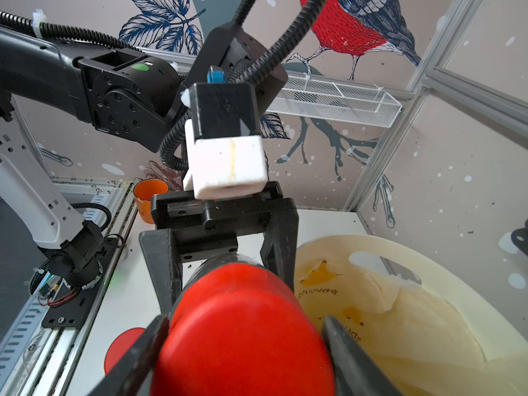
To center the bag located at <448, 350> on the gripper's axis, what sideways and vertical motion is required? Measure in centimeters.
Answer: right by 24.1 centimeters, down by 18.3 centimeters
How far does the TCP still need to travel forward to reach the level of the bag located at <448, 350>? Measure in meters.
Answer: about 0.105 meters
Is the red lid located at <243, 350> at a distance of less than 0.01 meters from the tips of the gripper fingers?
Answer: no
